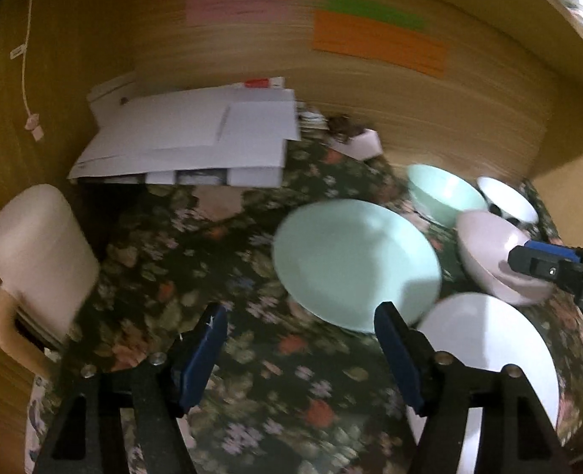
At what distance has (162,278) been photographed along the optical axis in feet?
0.780

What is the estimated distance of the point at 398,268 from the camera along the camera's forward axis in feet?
0.886

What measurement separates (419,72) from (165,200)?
0.379m

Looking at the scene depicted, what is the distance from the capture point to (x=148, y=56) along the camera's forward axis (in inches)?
10.16

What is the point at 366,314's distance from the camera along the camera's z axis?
22.4 cm

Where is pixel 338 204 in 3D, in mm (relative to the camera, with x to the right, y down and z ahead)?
(59, -40, 319)

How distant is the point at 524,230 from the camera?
359 millimetres

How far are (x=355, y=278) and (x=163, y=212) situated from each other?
211 millimetres

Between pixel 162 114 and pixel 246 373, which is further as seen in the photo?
pixel 162 114

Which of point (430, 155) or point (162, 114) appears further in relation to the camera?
point (430, 155)

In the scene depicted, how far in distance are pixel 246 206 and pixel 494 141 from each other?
1.523ft

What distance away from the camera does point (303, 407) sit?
0.524ft

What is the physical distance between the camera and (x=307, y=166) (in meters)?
0.262

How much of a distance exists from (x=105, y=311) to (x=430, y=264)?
32.2 cm

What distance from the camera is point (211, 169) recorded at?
0.183m

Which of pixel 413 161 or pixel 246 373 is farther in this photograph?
pixel 413 161

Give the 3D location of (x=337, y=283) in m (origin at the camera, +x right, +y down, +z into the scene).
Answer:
(0.046, 0.046, 0.252)

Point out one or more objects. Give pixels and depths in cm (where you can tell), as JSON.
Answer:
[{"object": "white plate", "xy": [491, 360], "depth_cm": 17.9}, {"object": "mint plate", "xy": [356, 263], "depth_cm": 27.2}, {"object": "cream mug", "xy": [35, 258]}, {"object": "flowered cloth", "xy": [217, 271], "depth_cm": 24.8}]
